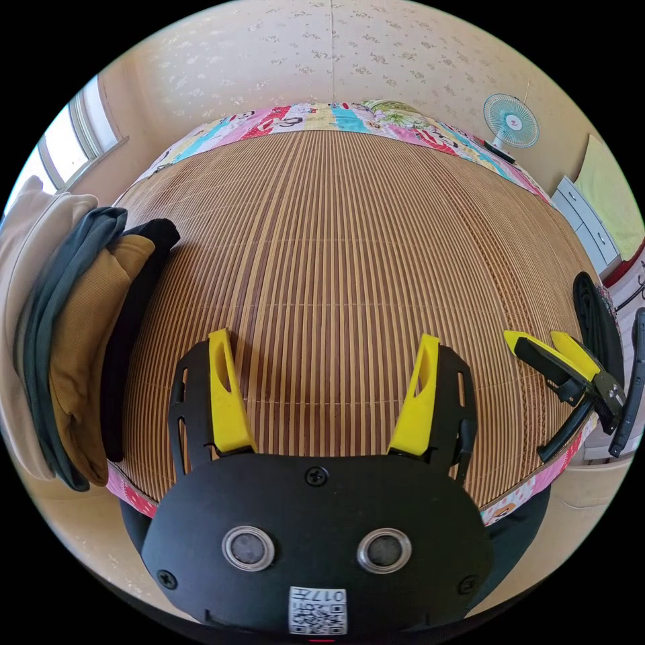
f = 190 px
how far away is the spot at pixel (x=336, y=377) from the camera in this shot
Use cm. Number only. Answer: 12.8
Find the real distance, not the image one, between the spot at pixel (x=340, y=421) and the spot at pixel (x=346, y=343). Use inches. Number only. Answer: 2.2
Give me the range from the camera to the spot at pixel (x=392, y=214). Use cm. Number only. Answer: 18.9
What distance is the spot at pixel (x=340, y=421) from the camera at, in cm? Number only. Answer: 11.8
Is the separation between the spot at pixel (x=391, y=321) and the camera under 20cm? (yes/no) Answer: yes
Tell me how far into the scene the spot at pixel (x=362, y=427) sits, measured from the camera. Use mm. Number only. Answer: 116
